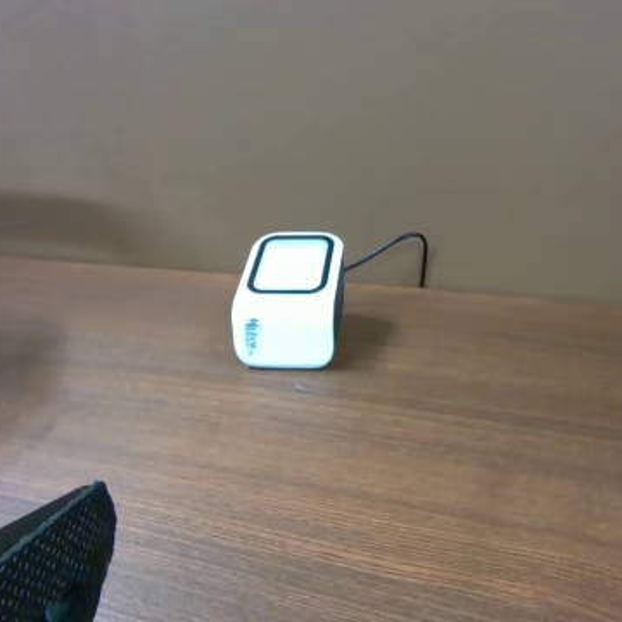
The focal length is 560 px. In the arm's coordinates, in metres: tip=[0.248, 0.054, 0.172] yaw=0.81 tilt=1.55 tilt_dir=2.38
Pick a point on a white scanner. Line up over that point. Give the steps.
White scanner: at (287, 304)
Going straight down, the gripper lands: below the picture
Gap right in the picture ≈ -0.087 m
Gap up in the picture ≈ 0.361 m
Picture right, in the arm's axes = (cos(yaw), sin(yaw)) = (cos(0.81), sin(0.81)) = (0.689, 0.724)
Picture up, in the arm's axes = (-sin(yaw), cos(yaw)) = (-0.724, 0.689)
Move = gap right * picture right + gap up * picture up = -0.087 * (0.689, 0.724) + 0.361 * (-0.724, 0.689) = (-0.321, 0.186) m
Goal = tip + move = (0.248, 0.054) + (-0.321, 0.186) = (-0.073, 0.240) m
Distance to move = sqrt((-0.321)^2 + 0.186^2) = 0.371 m
Lined up before the move (within 0.02 m)? 0.371 >= 0.02, so no
